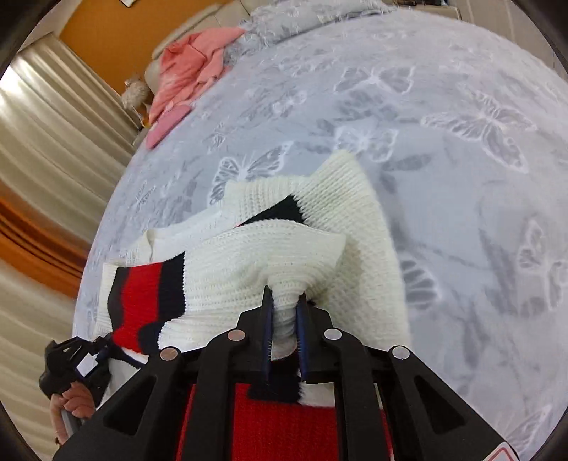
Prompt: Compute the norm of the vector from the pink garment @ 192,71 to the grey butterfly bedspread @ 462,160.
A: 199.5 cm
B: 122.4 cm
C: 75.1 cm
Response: B

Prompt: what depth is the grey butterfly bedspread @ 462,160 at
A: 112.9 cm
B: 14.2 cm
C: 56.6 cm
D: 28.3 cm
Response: B

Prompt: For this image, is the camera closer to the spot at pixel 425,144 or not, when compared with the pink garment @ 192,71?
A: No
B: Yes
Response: B

